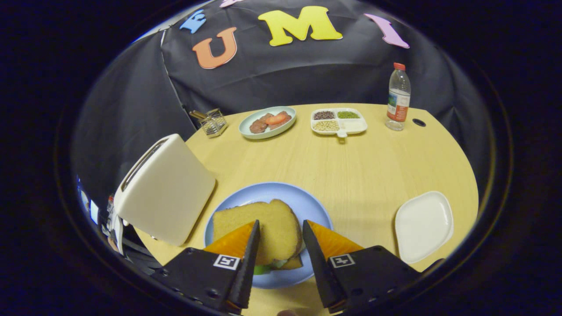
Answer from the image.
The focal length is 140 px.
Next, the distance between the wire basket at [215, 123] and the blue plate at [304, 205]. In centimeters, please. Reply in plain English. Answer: It's about 48.0 centimetres.
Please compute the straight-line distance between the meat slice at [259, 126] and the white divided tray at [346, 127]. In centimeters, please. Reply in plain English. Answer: Approximately 27.8 centimetres.
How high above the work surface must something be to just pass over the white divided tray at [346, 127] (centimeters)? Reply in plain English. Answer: Its top is 2.1 centimetres up.
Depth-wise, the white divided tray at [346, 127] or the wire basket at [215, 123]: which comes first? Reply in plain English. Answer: The white divided tray, I think.
